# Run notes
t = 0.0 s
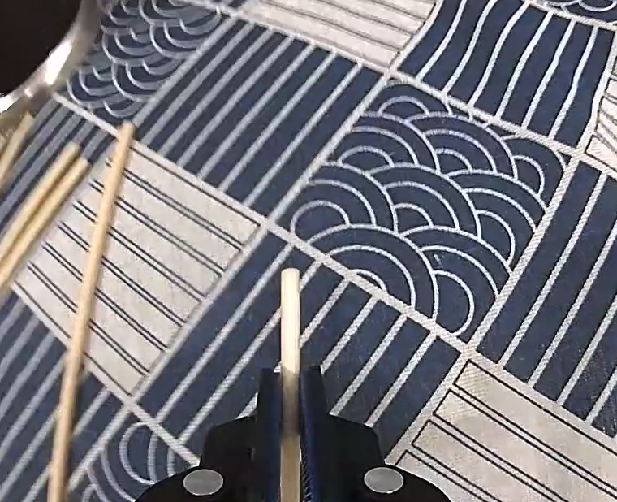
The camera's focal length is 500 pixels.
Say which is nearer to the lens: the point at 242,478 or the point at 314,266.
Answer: It's the point at 242,478.
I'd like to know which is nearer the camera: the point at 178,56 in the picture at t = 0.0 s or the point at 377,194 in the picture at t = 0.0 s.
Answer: It's the point at 377,194 in the picture at t = 0.0 s.
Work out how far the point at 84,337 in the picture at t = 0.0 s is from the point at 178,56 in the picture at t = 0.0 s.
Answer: 4.8 in
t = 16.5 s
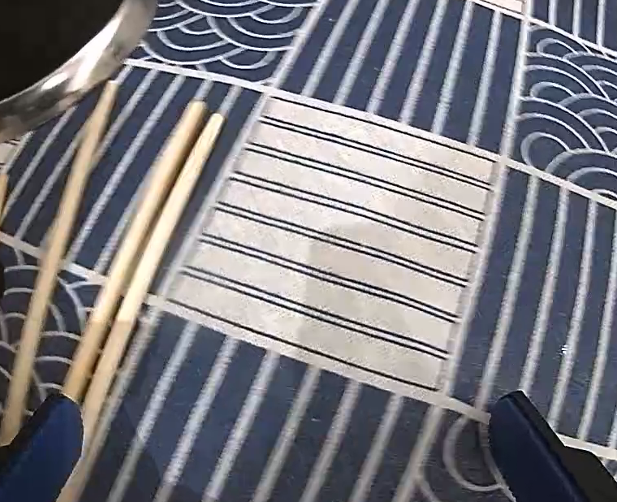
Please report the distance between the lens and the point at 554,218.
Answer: Approximately 5.3 in.
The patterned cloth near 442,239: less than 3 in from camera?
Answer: No.
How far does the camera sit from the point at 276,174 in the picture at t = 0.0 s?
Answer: It's 6.6 in away.
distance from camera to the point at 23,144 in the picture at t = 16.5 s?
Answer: Its depth is about 5.8 in.
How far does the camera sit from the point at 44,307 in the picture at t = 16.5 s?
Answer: Roughly 4.9 in.
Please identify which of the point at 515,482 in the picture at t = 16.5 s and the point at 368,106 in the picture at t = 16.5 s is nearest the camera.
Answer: Closer: the point at 515,482 in the picture at t = 16.5 s
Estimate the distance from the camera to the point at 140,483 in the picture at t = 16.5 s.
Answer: The camera is 4.2 in from the point at 140,483 in the picture at t = 16.5 s.
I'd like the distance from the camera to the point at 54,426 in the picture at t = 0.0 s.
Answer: About 5.9 in.
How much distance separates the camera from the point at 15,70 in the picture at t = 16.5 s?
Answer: Close to 5.3 in.
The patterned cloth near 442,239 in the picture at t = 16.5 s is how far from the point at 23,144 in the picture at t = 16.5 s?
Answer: Approximately 5.4 in.
